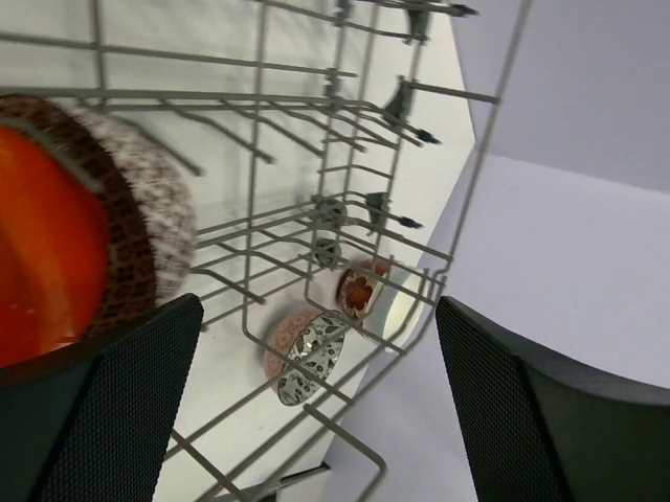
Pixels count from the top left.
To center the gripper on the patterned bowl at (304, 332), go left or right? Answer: left
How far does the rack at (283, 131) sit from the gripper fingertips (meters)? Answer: around 0.233m
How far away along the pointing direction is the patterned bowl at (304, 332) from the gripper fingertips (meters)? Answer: around 0.129m
